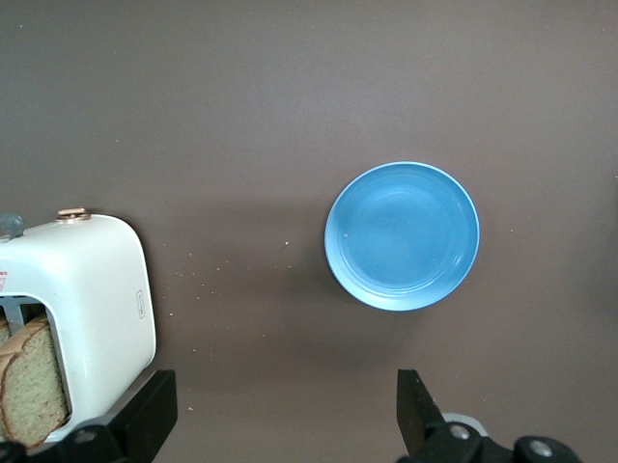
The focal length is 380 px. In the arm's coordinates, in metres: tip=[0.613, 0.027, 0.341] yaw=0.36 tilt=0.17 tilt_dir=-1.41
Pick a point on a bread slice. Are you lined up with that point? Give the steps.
Bread slice: at (33, 402)
Where the gripper would land: (312, 216)
Error right in the picture: about -0.271 m
Error up in the picture: about -0.142 m
Picture right, in the arm's axes = (cos(yaw), sin(yaw)) = (cos(0.36), sin(0.36)) = (0.936, 0.352)
Picture up, in the arm's axes = (-sin(yaw), cos(yaw)) = (-0.352, 0.936)
Move = error right * picture right + error up * picture up = -0.271 * (0.936, 0.352) + (-0.142) * (-0.352, 0.936) = (-0.204, -0.228) m
New position = tip + move = (0.613, 0.027) + (-0.204, -0.228) = (0.409, -0.201) m
Distance to move = sqrt((-0.204)^2 + (-0.228)^2) = 0.306 m
Lined up (within 0.02 m)? 0.306 >= 0.02, so no
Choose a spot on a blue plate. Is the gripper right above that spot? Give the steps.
Blue plate: at (402, 236)
Where the gripper would land: (312, 216)
Error right in the picture: about 0.119 m
Error up in the picture: about -0.029 m
Picture right, in the arm's axes = (cos(yaw), sin(yaw)) = (cos(0.36), sin(0.36)) = (0.936, 0.352)
Picture up, in the arm's axes = (-sin(yaw), cos(yaw)) = (-0.352, 0.936)
Move = error right * picture right + error up * picture up = 0.119 * (0.936, 0.352) + (-0.029) * (-0.352, 0.936) = (0.122, 0.015) m
New position = tip + move = (0.613, 0.027) + (0.122, 0.015) = (0.735, 0.042) m
Distance to move = sqrt(0.122^2 + 0.015^2) = 0.123 m
Lined up (within 0.02 m)? 0.123 >= 0.02, so no
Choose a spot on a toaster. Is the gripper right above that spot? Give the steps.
Toaster: at (75, 267)
Where the gripper would land: (312, 216)
Error right in the picture: about -0.236 m
Error up in the picture: about -0.018 m
Picture right, in the arm's axes = (cos(yaw), sin(yaw)) = (cos(0.36), sin(0.36)) = (0.936, 0.352)
Picture up, in the arm's axes = (-sin(yaw), cos(yaw)) = (-0.352, 0.936)
Move = error right * picture right + error up * picture up = -0.236 * (0.936, 0.352) + (-0.018) * (-0.352, 0.936) = (-0.215, -0.100) m
New position = tip + move = (0.613, 0.027) + (-0.215, -0.100) = (0.398, -0.073) m
Distance to move = sqrt((-0.215)^2 + (-0.100)^2) = 0.237 m
Lined up (within 0.02 m)? 0.237 >= 0.02, so no
